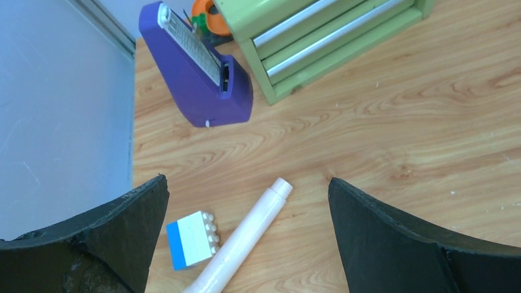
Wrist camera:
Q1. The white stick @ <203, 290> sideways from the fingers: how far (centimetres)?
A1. left by 5.5

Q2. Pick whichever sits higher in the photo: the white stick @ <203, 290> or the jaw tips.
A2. the jaw tips

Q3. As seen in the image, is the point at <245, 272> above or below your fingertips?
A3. below

